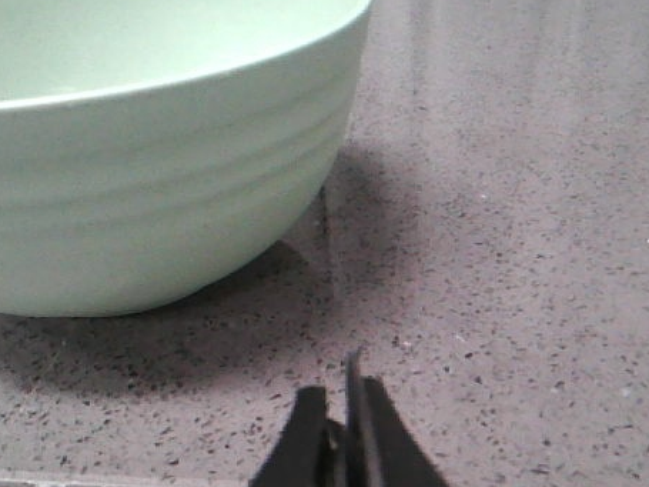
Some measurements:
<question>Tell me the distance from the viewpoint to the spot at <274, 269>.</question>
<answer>27.3 cm.</answer>
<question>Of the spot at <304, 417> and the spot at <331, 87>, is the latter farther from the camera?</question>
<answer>Yes.</answer>
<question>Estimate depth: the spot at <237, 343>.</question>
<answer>23.5 cm.</answer>
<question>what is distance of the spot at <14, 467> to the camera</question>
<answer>19.5 cm.</answer>
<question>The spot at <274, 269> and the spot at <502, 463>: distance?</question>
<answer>11.9 cm.</answer>
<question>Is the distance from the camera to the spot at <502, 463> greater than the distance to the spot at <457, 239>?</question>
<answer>No.</answer>
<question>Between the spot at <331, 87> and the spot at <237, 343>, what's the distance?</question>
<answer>9.0 cm.</answer>
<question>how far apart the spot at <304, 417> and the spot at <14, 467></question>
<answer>13.2 cm.</answer>
